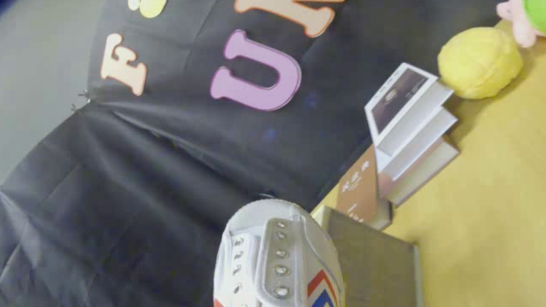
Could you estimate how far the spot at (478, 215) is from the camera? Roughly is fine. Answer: 0.28 m.
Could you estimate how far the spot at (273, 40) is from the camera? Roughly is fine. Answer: 0.91 m.
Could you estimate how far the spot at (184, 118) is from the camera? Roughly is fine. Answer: 1.26 m.
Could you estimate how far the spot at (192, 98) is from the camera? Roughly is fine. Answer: 1.18 m.
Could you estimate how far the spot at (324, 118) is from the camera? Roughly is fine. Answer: 1.02 m.
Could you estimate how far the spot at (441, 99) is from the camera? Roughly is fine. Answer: 0.40 m.
